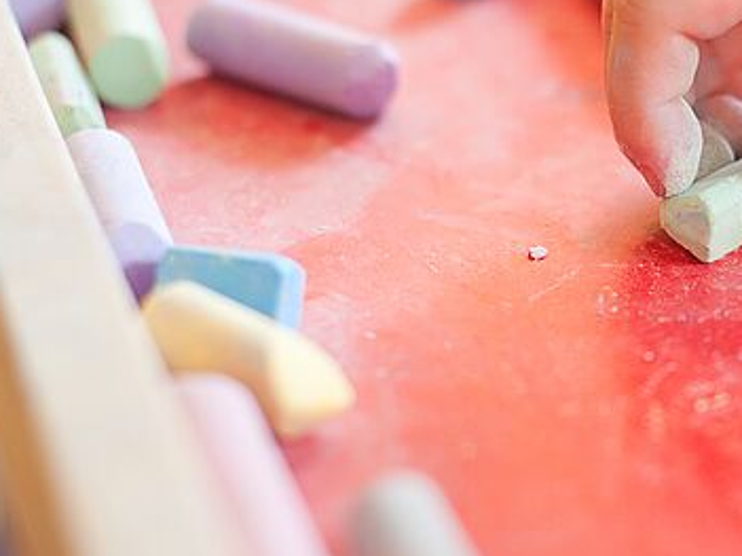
Prompt: Please report the distance between the lens and the blue object at (242, 278). Tell me briefly.
Response: The z-distance from the camera to the blue object at (242, 278) is 567 millimeters.

